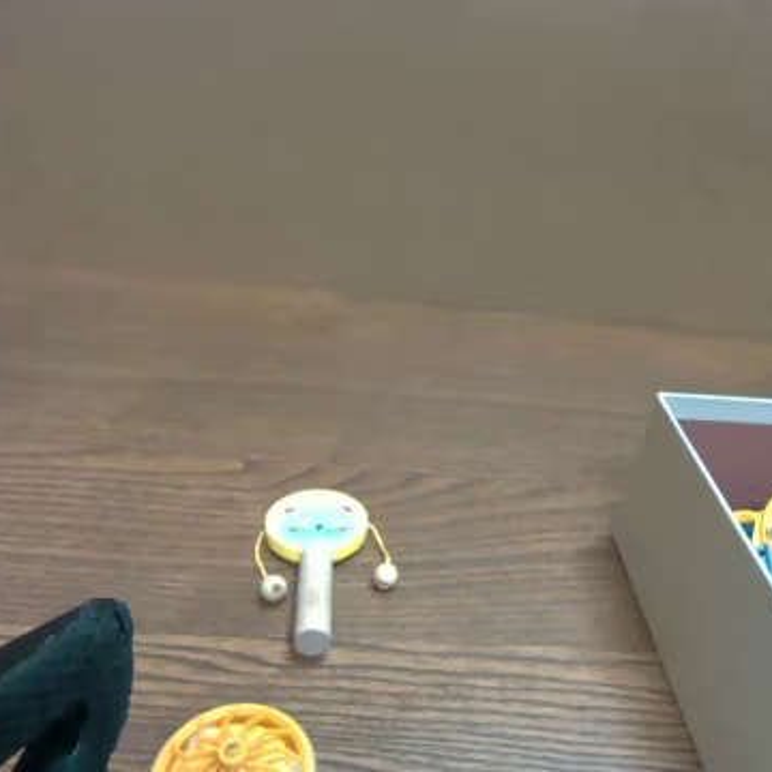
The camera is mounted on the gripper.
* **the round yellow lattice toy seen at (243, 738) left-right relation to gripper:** left
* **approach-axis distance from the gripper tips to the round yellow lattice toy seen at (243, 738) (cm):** 8
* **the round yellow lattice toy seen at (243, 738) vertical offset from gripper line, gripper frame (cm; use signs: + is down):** 13
